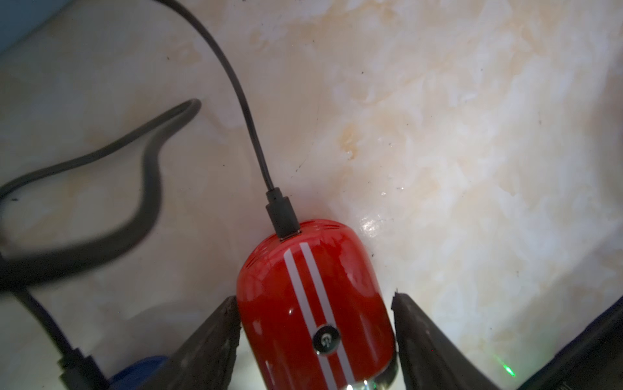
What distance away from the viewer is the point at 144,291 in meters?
0.095

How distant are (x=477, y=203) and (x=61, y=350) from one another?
196mm

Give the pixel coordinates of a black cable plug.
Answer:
[283, 216]

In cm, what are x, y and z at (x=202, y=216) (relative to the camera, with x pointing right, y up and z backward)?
(-4.9, -1.2, -9.7)

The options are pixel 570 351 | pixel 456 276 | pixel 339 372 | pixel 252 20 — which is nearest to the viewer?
pixel 339 372

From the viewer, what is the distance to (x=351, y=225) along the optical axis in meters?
0.112

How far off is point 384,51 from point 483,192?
9.3 cm

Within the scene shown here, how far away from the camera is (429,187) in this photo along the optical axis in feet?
0.390

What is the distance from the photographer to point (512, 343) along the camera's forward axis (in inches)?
5.55

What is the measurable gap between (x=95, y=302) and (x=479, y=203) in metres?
0.194

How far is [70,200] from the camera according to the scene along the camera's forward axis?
0.086 m

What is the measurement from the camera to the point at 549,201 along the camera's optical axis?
13.7 centimetres

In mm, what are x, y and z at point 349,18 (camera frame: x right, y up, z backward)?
(17, 75, -103)

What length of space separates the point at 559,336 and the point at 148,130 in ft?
0.891

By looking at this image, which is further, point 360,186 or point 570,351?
point 570,351

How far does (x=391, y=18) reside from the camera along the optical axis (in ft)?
0.351

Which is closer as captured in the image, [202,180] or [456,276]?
[202,180]

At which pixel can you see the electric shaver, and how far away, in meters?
(313, 304), 0.072 meters

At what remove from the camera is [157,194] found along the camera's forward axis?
9.2 centimetres
